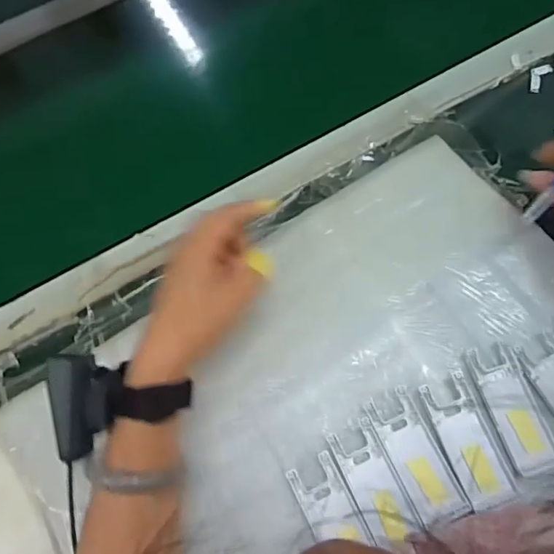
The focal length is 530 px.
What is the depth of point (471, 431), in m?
0.421
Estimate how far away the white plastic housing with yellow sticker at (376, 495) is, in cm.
42.3
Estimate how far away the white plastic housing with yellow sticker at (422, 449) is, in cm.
42.3
